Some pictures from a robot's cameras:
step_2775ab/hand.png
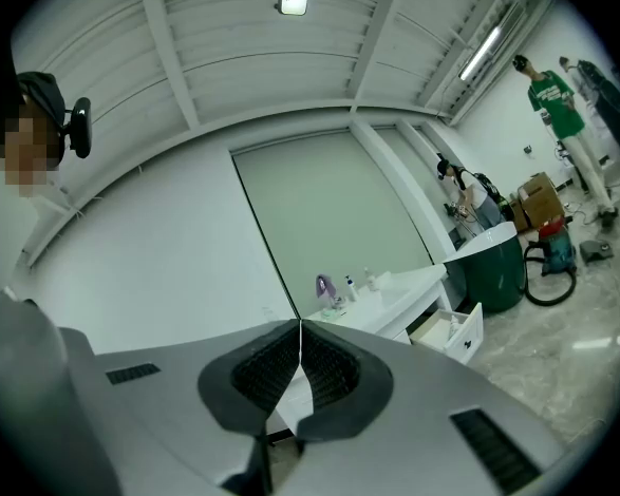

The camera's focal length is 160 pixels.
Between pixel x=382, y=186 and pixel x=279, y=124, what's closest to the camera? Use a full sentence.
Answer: Out of pixel x=382, y=186 and pixel x=279, y=124, closest to the camera is pixel x=279, y=124.
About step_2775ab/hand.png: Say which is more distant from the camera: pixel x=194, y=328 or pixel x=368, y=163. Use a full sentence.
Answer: Looking at pixel x=194, y=328 and pixel x=368, y=163, the one further back is pixel x=368, y=163.
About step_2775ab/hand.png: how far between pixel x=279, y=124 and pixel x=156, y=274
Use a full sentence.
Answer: Pixel x=279, y=124 and pixel x=156, y=274 sit about 1.85m from each other.
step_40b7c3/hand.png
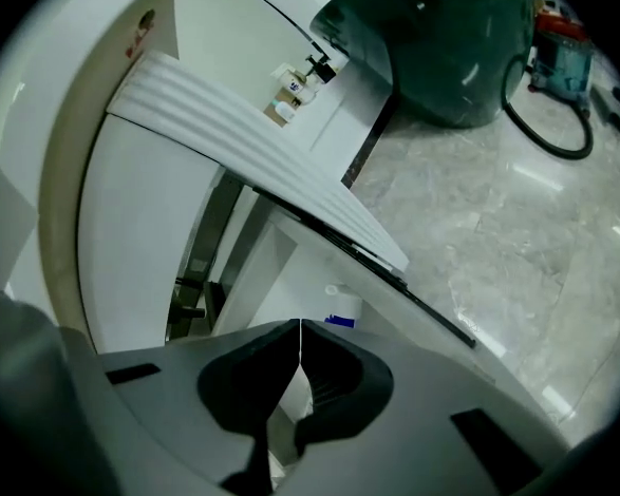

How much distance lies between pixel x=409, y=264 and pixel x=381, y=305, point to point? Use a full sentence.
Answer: distance from pixel x=409, y=264 to pixel x=381, y=305 is roughly 0.57m
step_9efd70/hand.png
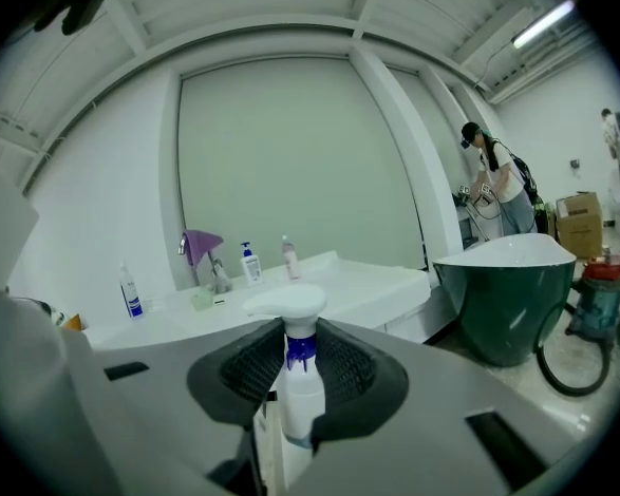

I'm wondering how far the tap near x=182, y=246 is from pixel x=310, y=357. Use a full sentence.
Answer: From pixel x=310, y=357 to the tap near x=182, y=246 it is 0.57m.
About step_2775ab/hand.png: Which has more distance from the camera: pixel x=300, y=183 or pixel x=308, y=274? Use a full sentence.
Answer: Between pixel x=308, y=274 and pixel x=300, y=183, the more distant from the lens is pixel x=300, y=183.
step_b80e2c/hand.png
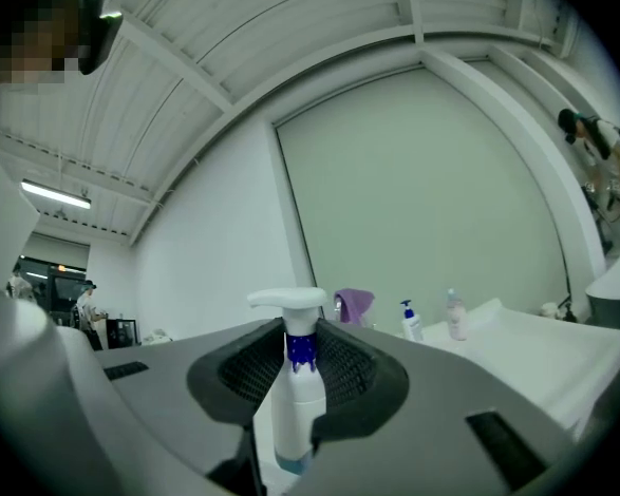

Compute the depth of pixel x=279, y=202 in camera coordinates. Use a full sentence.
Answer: Looking through the camera, pixel x=279, y=202 is about 0.87m away.
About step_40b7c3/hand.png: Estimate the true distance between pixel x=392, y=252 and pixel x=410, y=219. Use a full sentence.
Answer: The vector from pixel x=392, y=252 to pixel x=410, y=219 has a length of 0.31m.
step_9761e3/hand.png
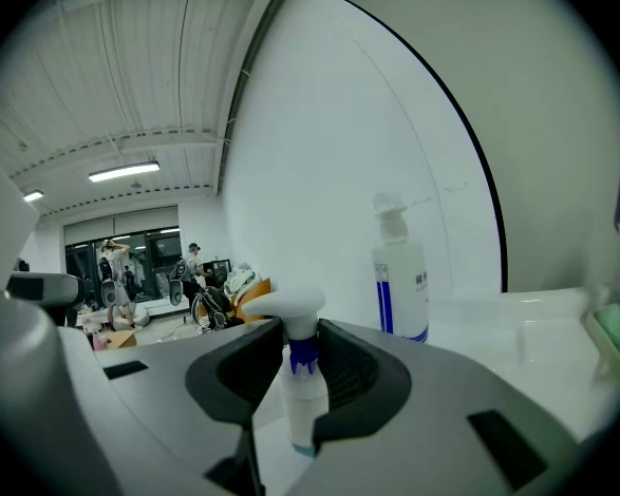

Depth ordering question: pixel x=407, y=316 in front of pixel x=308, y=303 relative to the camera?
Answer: Nope.
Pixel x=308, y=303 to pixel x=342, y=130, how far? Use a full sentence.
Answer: Between pixel x=308, y=303 and pixel x=342, y=130, the distance is 0.51m.
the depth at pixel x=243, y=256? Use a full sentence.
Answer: The estimated depth of pixel x=243, y=256 from the camera is 1.97m.
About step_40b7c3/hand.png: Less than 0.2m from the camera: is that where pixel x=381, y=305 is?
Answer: Yep.
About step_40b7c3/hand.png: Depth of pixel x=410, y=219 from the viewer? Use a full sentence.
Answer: The photo places pixel x=410, y=219 at a depth of 0.59m.
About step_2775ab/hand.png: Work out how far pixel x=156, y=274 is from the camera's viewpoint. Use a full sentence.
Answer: From the look of it, pixel x=156, y=274 is 0.91m from the camera.
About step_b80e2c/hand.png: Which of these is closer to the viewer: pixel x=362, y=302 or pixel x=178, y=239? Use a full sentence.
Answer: Pixel x=362, y=302 and pixel x=178, y=239 differ in depth, and the closer of them is pixel x=362, y=302.
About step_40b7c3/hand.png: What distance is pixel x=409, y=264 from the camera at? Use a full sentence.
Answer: The distance from the camera to pixel x=409, y=264 is 0.56m.
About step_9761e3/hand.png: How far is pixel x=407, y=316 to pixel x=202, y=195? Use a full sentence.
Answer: Between pixel x=407, y=316 and pixel x=202, y=195, the distance is 4.34m.
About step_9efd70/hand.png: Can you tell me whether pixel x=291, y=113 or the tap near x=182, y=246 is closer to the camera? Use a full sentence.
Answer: Between pixel x=291, y=113 and the tap near x=182, y=246, the one closer to the camera is the tap near x=182, y=246.
